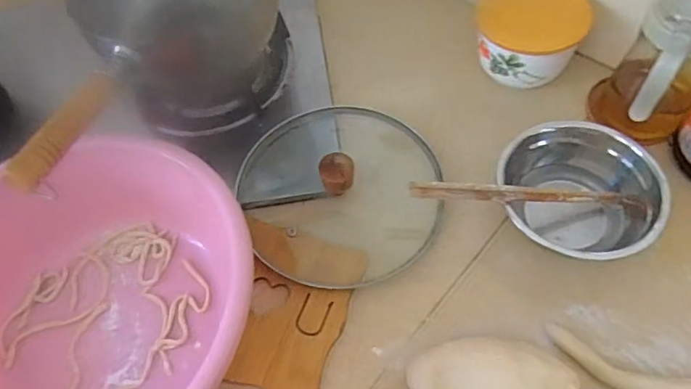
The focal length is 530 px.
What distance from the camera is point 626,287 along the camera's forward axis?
1.661 feet

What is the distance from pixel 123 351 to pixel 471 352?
0.32 metres

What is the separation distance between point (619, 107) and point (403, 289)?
32.2 centimetres

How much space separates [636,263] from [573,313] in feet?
0.27

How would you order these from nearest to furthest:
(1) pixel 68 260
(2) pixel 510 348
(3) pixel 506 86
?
(2) pixel 510 348, (1) pixel 68 260, (3) pixel 506 86

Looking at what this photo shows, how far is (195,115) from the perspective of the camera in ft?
2.06

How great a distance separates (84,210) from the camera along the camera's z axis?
56.7 centimetres

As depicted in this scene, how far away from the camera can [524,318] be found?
1.631 ft

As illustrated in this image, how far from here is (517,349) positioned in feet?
1.44

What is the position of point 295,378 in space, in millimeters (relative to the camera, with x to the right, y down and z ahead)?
(-46, 169, 483)

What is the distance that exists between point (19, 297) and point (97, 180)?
5.54 inches

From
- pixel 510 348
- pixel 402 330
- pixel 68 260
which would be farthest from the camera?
pixel 68 260

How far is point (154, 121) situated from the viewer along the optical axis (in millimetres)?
603

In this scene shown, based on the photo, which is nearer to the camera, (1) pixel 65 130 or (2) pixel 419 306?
(1) pixel 65 130

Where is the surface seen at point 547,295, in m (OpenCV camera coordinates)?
(0.195, 0.098, 0.506)

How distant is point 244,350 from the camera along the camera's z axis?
0.50m

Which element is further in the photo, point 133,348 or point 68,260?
point 68,260

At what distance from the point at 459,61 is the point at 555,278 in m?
0.32

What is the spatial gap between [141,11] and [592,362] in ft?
1.93

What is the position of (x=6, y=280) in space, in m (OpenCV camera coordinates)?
(-0.341, 0.086, 0.527)

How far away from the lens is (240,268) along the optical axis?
41.9 cm

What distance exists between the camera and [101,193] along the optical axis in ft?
1.88

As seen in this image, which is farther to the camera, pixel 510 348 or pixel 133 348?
pixel 133 348
